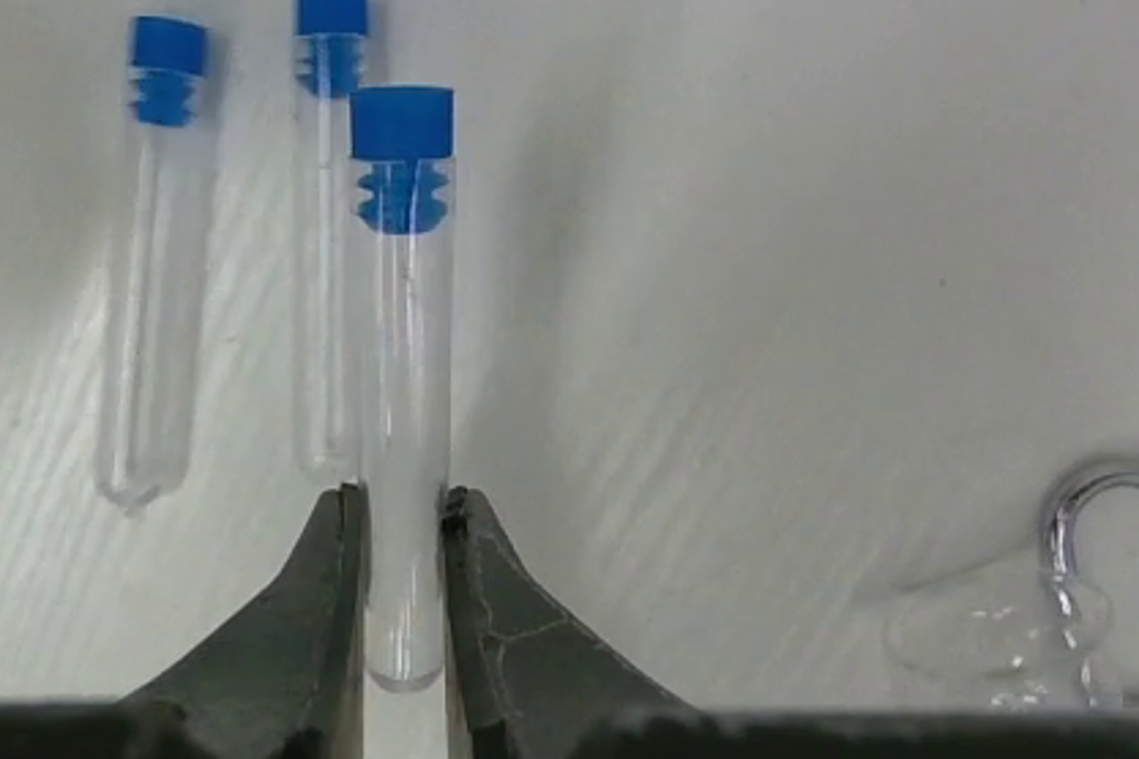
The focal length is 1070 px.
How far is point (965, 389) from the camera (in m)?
0.186
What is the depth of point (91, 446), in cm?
19.5
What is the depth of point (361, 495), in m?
0.142
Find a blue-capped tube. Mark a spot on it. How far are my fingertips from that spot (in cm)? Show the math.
Where the fingertips would meet: at (410, 511), depth ≈ 14.9 cm
Blue-capped tube: at (159, 225), depth ≈ 19.0 cm
Forward = object depth - fingertip depth = 19.0 - 14.9 = 4.1 cm
Right of the fingertips ≈ -4.5 cm
Down from the fingertips ≈ -4.6 cm
Straight-line distance = √(forward² + right² + down²) = √(4.1² + (-4.5)² + (-4.6)²) = 7.6 cm
